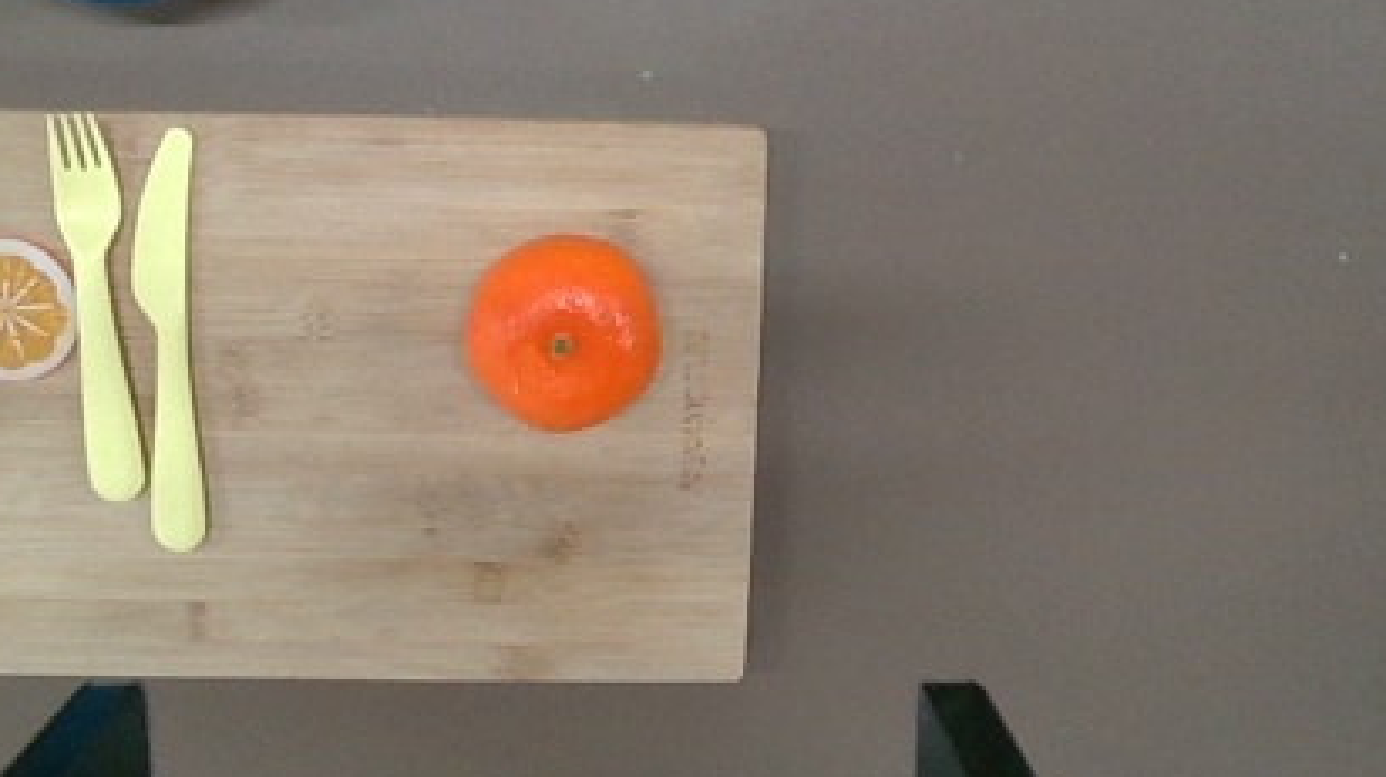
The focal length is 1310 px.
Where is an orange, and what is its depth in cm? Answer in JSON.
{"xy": [560, 321], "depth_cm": 47.4}
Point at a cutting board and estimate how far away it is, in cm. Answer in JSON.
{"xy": [402, 533], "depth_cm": 54.4}
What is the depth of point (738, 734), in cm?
57.5
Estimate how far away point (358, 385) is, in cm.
53.4
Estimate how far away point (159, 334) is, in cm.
52.3
